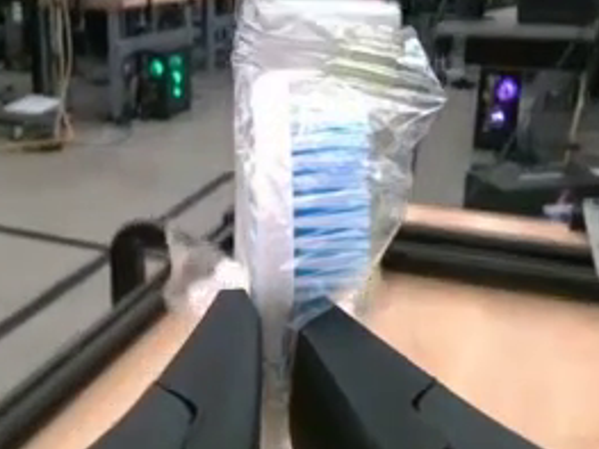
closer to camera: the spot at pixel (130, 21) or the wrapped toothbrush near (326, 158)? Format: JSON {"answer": "wrapped toothbrush near (326, 158)"}
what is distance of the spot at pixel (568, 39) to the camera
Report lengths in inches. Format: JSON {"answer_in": 42.9}
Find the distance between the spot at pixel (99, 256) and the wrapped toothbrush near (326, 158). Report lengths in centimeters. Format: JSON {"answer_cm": 271.3}
